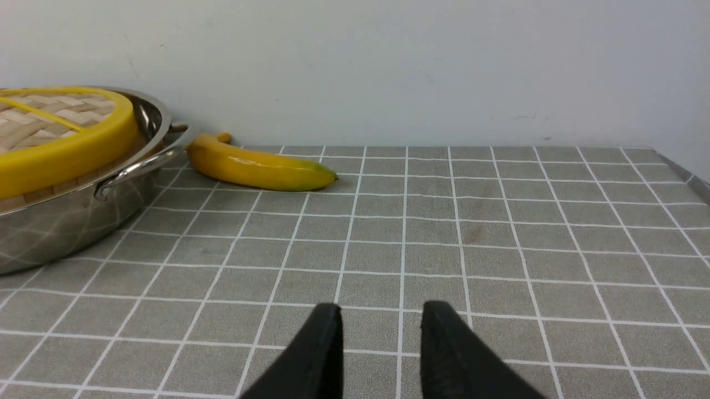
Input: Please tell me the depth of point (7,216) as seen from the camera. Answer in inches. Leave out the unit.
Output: 13.3
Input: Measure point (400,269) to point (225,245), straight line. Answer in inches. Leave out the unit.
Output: 5.9
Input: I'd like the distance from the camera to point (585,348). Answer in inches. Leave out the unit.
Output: 12.5
